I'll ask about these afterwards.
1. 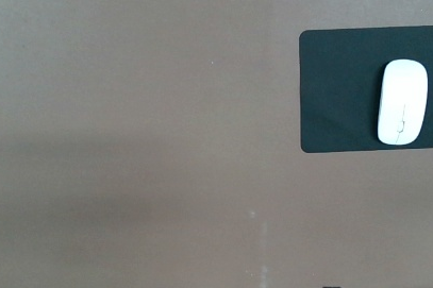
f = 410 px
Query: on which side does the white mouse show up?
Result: Right
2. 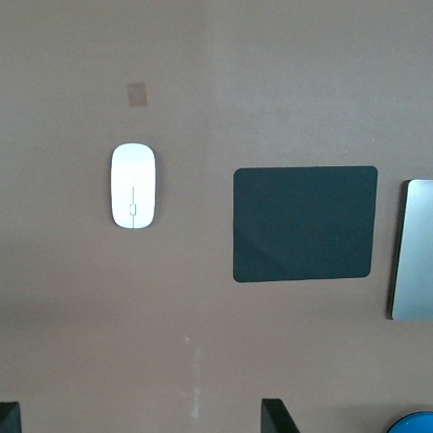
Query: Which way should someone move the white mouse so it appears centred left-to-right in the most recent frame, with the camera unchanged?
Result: Right
